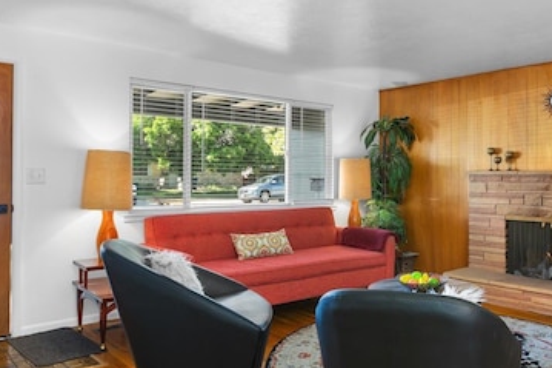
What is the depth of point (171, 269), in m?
2.693
